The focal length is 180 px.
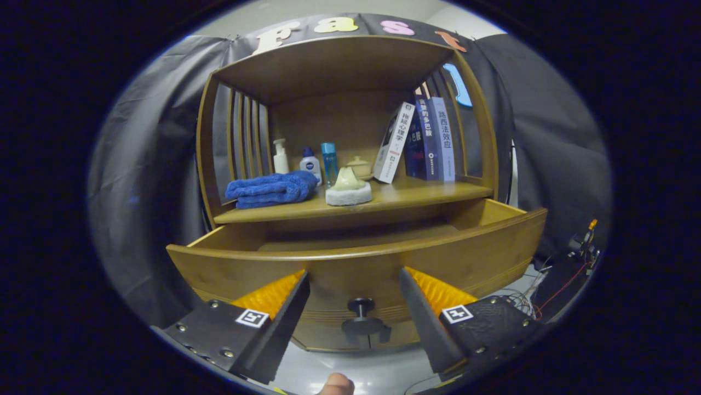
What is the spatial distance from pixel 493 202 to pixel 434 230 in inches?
6.71

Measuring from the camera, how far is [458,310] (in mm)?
64

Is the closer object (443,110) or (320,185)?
(443,110)

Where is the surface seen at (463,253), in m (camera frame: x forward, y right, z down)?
(0.148, 0.107, 0.055)

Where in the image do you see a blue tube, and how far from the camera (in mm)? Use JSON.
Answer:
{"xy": [329, 163], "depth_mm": 503}

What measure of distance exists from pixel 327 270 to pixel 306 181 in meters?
0.23

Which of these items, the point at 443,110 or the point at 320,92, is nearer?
the point at 443,110

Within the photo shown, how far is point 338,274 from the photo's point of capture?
14.7 centimetres

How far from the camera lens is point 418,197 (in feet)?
0.91

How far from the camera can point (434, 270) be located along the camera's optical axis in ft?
0.49

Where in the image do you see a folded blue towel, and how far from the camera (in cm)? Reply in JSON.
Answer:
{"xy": [272, 189], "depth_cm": 30.1}

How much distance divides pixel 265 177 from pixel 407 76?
20.39 inches

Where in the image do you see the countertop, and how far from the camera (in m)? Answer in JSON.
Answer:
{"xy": [427, 195], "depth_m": 0.282}

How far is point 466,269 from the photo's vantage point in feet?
0.50

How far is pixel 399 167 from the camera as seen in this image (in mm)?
584

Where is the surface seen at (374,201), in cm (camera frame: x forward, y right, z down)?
(27.6, 3.1, -0.6)

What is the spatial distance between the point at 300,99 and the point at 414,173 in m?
0.49

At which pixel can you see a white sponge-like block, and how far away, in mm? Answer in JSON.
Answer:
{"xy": [349, 189], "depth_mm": 268}

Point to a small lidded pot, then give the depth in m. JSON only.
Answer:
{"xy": [360, 166], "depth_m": 0.481}

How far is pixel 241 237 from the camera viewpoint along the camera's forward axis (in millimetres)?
323

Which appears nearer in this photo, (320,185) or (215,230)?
(215,230)

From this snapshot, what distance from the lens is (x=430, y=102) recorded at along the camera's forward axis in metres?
0.36

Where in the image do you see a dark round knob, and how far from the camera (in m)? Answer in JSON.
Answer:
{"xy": [361, 323], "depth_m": 0.115}
